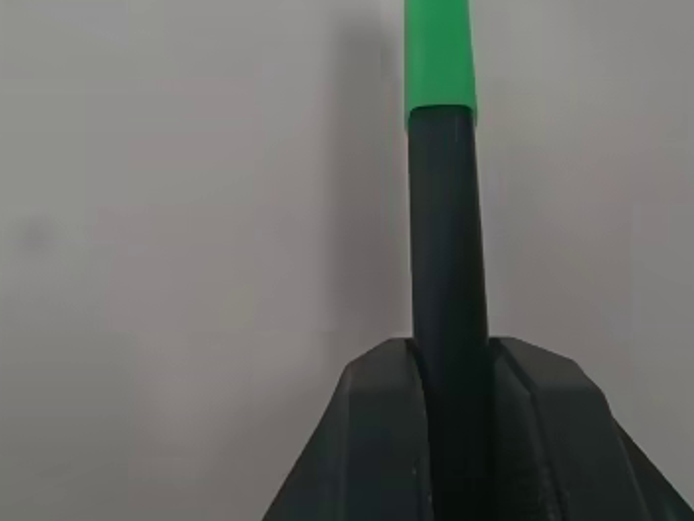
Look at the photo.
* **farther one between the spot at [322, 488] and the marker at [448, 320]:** The marker at [448, 320]
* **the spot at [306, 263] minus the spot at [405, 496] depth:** 5.8 cm
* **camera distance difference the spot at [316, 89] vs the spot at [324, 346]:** 2.0 cm
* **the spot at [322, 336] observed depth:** 11.6 cm
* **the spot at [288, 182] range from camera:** 12.8 cm
